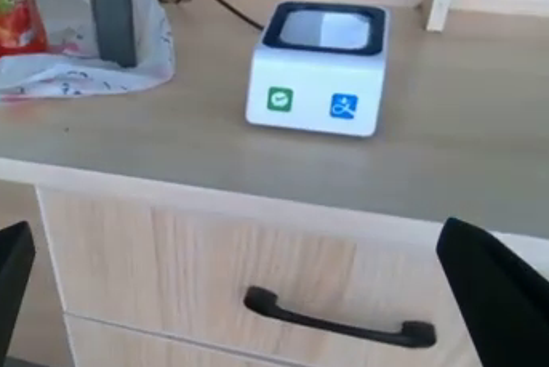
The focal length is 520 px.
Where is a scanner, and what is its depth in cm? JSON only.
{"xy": [320, 68], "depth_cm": 35.5}
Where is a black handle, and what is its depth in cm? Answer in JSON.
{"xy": [340, 327], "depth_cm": 35.6}
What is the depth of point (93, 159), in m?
0.356
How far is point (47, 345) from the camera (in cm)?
129.0
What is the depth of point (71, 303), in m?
0.441
